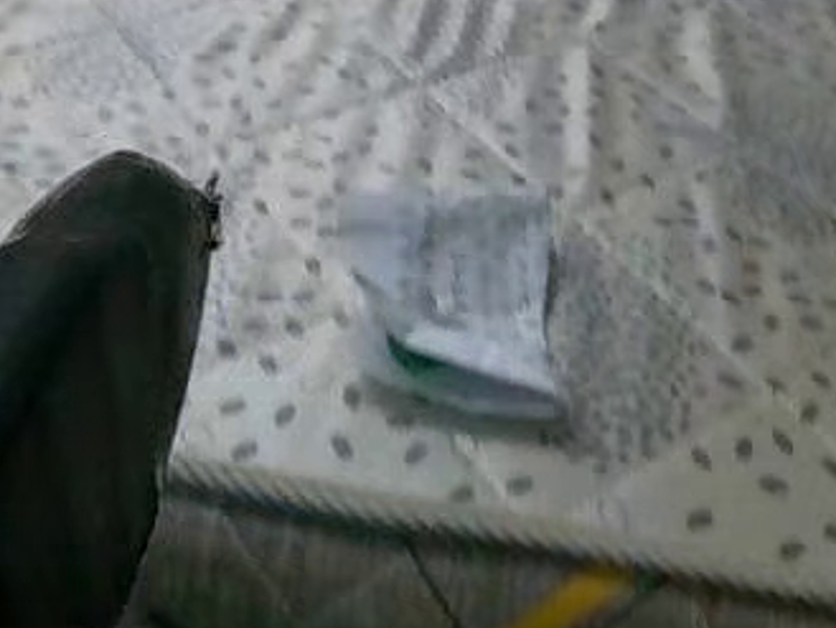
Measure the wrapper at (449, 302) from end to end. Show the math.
True span ≈ 7.4 cm
Endpoints: (442, 190), (457, 408)
Span in pixels = sqrt((457 - 442)^2 + (408 - 190)^2) = 219 px
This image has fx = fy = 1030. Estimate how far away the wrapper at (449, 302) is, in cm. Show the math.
Depth = focal length * true span / span in pixels = 1030 * 7.4 / 219 = 34.8 cm
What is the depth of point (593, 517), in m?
0.299
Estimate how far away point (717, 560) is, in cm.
29.2
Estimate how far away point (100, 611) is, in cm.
7.7
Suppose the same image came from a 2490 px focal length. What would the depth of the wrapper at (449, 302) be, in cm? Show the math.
Depth = focal length * true span / span in pixels = 2490 * 7.4 / 219 = 84.1 cm
